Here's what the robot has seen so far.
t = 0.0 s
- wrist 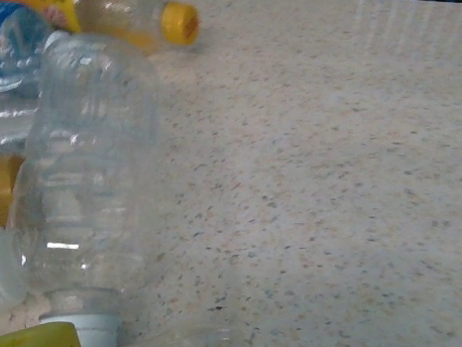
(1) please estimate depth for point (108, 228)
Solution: 17.1 centimeters.
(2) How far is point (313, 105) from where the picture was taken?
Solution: 28.7 centimeters.
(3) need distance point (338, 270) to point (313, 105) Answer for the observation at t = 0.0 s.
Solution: 13.6 centimeters.
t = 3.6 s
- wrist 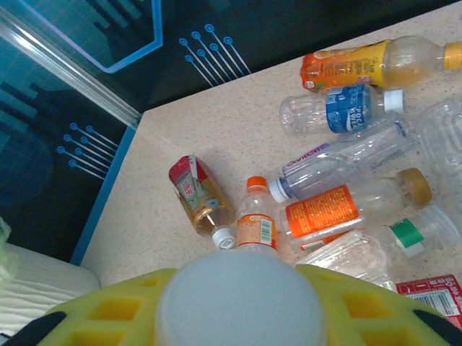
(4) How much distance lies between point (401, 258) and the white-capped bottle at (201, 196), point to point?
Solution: 27.1 centimeters.
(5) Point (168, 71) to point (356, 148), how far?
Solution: 51.1 centimeters.
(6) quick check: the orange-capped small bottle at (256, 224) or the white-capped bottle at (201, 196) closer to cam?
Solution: The orange-capped small bottle.
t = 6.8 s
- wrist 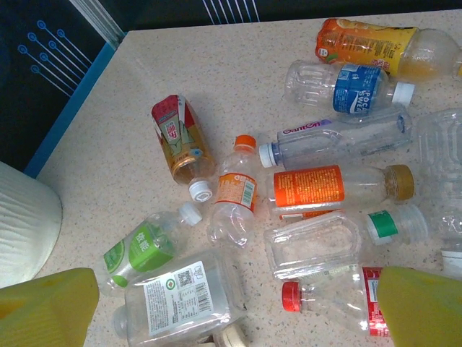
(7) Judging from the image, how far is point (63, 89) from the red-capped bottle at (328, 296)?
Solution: 74.1 centimeters.
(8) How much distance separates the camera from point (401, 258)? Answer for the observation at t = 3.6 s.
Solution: 26.5 centimeters.
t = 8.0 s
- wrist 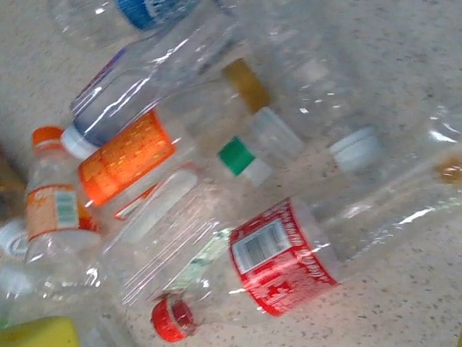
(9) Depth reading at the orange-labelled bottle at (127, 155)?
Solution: 28.0 centimeters.
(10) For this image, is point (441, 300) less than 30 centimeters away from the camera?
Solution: Yes.
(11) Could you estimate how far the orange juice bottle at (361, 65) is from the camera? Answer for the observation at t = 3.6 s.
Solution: 38.5 centimeters.
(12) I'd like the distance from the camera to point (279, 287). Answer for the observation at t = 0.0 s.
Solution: 19.4 centimeters.
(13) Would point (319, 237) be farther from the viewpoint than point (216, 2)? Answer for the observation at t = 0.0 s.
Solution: No.
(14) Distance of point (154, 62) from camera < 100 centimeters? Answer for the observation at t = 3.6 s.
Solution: Yes.
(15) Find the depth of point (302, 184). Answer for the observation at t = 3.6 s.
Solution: 36.6 centimeters.
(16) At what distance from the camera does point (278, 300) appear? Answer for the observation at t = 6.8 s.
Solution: 33.3 centimeters.
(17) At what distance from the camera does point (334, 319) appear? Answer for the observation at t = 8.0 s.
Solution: 24.5 centimeters.
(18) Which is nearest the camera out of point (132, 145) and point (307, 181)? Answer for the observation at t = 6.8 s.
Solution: Point (307, 181).
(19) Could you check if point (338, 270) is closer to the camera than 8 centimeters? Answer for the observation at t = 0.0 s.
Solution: No.
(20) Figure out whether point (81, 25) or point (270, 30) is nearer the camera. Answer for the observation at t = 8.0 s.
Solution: Point (270, 30).
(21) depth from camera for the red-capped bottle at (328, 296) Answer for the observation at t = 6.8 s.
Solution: 30.4 centimeters.
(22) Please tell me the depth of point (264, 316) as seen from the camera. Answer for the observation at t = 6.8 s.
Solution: 33.0 centimeters.
